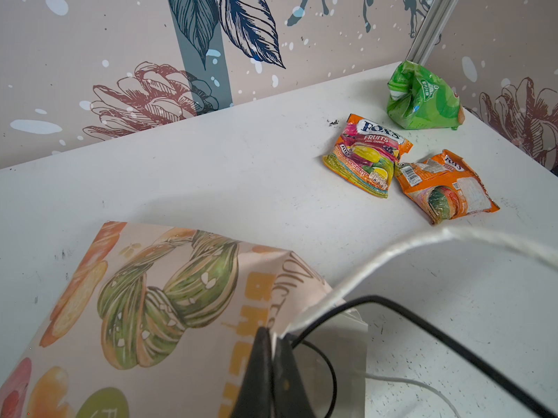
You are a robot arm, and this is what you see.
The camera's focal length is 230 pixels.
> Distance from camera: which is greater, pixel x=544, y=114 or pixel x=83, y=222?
pixel x=544, y=114
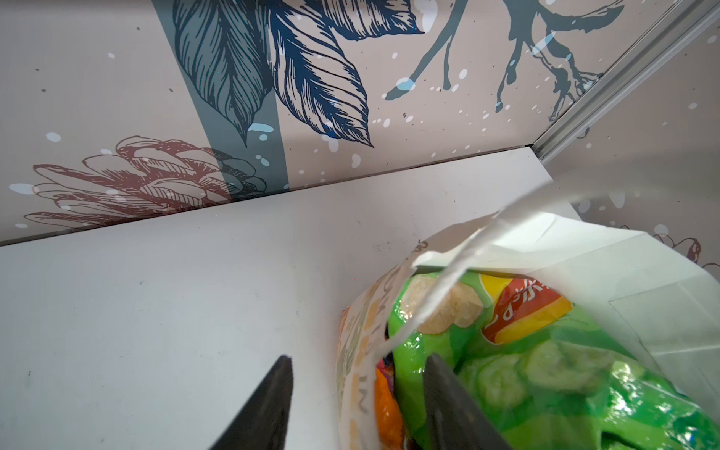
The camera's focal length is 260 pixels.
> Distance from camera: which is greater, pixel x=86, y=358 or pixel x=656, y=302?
pixel x=86, y=358
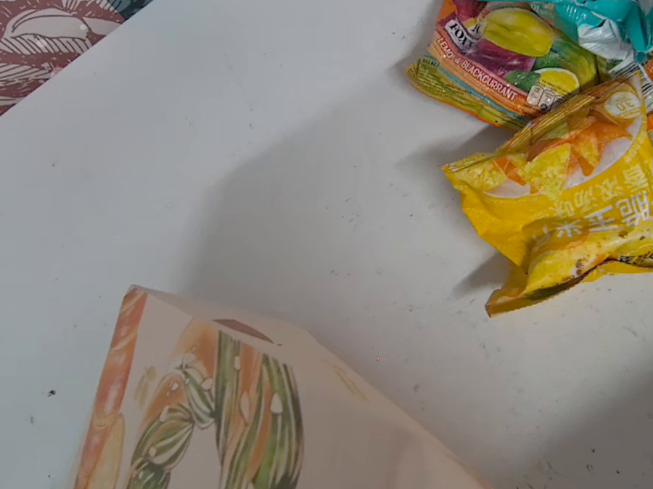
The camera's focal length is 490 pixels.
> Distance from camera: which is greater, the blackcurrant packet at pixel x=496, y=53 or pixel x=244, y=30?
pixel x=244, y=30
